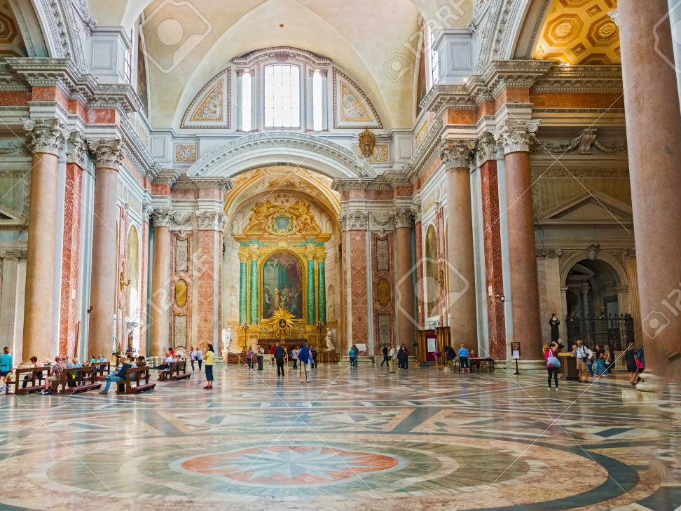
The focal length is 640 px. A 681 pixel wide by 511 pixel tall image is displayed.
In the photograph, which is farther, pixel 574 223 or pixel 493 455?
pixel 574 223

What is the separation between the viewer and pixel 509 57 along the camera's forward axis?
57.2 ft

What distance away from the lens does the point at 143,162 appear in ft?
81.6

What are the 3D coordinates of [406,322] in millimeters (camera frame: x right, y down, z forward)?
(2842, 2946, 28028)

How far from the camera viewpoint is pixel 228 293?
38496 mm

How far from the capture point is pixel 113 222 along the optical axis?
18.5 meters

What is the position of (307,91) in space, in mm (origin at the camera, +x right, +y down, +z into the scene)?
(-1586, -7867, 30588)

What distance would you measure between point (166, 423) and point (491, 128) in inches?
549

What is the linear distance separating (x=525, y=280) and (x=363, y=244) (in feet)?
44.8

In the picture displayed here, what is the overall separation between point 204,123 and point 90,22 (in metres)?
10.7

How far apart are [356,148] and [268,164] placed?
4237mm

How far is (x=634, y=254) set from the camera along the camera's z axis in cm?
1935

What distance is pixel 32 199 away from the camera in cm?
1544

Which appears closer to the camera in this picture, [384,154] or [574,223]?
[574,223]

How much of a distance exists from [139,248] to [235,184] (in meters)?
10.6

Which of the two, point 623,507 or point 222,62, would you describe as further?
point 222,62

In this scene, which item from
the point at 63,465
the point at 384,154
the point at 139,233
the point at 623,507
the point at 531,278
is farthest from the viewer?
the point at 384,154

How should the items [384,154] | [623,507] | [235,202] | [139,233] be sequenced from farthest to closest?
[235,202]
[384,154]
[139,233]
[623,507]

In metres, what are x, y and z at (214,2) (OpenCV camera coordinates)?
(-5.24, -10.45, 26.12)

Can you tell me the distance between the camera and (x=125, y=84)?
60.7 feet

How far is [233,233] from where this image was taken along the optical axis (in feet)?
128

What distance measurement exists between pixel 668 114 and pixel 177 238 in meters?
22.9

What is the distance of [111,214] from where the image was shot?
60.9 feet
